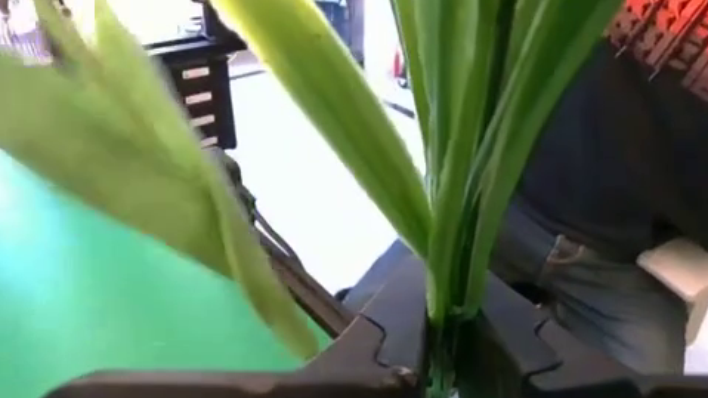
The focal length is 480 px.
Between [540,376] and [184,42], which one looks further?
[184,42]

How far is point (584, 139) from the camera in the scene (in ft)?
2.07

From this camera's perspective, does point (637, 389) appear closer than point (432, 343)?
Yes

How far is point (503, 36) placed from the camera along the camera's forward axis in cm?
6.5

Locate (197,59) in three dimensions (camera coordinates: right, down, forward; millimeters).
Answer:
(-273, -245, 863)

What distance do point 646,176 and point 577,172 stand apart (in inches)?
3.53

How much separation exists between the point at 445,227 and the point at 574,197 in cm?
67.4

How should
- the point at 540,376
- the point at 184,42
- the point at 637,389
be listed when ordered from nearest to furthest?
the point at 637,389, the point at 540,376, the point at 184,42

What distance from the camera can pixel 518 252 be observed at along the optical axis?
74.0 centimetres

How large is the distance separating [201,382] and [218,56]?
0.92m

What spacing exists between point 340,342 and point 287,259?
0.35m

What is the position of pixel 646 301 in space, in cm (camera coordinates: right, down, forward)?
(43.0, 15.0, 66.5)

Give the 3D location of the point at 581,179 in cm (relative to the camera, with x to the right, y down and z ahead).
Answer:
(32.5, -2.7, 65.5)

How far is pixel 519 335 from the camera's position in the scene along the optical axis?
67 mm

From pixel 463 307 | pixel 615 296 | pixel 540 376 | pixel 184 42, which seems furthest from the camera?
pixel 184 42

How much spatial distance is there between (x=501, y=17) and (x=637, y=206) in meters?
0.67

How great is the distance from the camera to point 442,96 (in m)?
0.07

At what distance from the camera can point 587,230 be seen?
2.234 feet

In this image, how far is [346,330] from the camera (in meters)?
0.07

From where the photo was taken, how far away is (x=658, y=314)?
0.66 metres

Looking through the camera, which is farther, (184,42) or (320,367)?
(184,42)

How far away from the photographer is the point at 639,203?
0.62 meters
